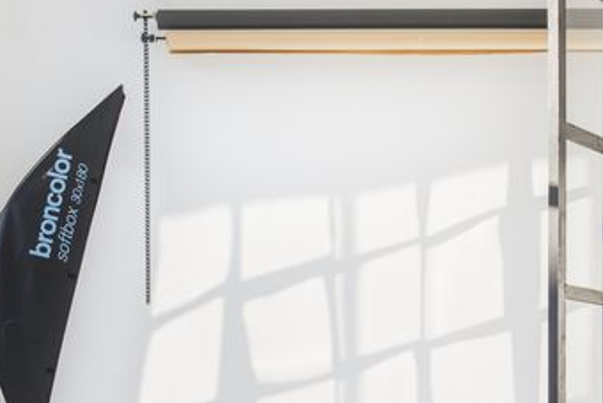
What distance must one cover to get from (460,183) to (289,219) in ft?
2.15

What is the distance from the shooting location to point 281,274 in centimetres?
631

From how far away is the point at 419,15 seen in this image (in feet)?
20.2

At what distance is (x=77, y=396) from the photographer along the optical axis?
20.7 ft

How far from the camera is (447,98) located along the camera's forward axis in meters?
6.35

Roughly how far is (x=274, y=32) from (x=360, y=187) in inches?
26.2

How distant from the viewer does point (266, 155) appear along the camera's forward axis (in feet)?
20.8

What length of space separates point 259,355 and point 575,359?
1190 mm

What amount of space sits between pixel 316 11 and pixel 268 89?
41cm

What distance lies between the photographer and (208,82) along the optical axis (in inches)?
252

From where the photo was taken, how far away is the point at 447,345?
247 inches

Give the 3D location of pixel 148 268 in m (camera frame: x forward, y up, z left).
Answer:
(6.31, -0.25, 0.58)

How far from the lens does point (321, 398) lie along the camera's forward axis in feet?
20.6

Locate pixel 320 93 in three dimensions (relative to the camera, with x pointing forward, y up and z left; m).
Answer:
(6.36, 0.41, -0.07)

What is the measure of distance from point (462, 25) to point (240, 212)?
3.55 feet

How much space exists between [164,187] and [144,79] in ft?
1.36

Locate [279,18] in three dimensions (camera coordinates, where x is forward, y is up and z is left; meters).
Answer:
(6.14, 0.66, 0.08)

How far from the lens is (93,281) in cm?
636
